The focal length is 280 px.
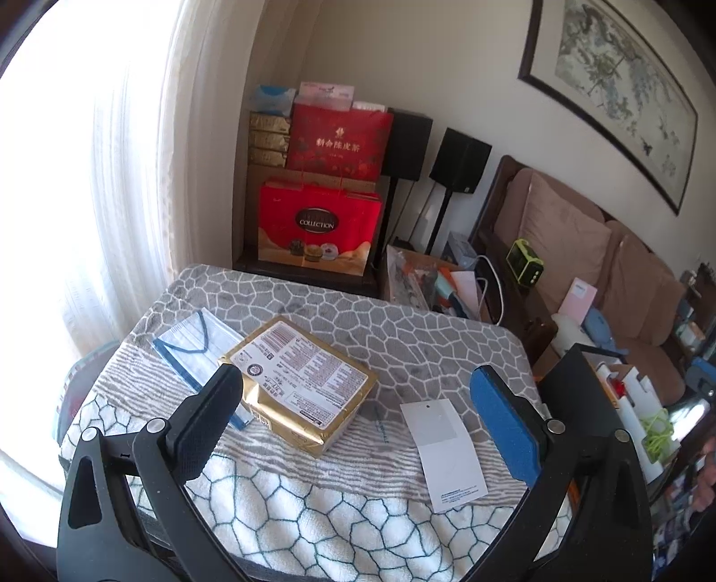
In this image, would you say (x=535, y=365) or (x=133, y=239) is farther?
(x=535, y=365)

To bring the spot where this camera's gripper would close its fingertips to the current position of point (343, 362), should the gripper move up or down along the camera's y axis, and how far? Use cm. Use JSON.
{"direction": "down", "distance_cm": 4.1}

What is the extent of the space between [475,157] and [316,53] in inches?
29.79

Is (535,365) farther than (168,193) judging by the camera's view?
Yes

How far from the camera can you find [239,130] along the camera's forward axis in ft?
1.986

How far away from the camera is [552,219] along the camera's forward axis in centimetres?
85.7

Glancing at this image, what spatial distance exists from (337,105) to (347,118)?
0.161ft

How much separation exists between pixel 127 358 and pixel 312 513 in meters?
0.281

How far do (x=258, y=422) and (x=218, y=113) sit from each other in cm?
55.0

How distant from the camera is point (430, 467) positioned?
235 millimetres

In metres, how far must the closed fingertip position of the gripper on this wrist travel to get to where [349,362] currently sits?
0.154

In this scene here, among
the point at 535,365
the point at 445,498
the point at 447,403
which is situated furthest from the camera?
the point at 535,365

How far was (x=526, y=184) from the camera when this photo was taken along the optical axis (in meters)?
0.902

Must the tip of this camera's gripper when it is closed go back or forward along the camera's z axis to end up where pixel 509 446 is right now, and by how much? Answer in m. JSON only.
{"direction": "back", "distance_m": 0.063}

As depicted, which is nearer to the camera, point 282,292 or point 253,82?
point 282,292

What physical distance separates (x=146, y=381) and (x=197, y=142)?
43.8 centimetres

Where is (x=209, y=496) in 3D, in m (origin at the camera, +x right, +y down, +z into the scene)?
(-0.130, 0.184, 0.166)

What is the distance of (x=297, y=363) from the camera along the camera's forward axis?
0.268 meters

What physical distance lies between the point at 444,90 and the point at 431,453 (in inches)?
47.50

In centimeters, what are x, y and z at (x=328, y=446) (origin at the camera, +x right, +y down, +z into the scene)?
(-2.5, 14.6, 22.5)

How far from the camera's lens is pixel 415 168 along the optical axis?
832mm

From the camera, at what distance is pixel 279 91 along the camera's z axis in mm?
615

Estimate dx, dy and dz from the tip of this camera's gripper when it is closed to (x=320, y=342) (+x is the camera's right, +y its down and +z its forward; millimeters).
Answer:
(-38, 24, 161)

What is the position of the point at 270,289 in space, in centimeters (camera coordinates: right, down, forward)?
(-13.3, 0.3, 42.0)

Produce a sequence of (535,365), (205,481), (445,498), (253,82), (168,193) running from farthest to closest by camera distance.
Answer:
(535,365) → (253,82) → (168,193) → (445,498) → (205,481)

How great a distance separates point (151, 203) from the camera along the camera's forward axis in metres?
0.359

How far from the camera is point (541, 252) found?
2.852 feet
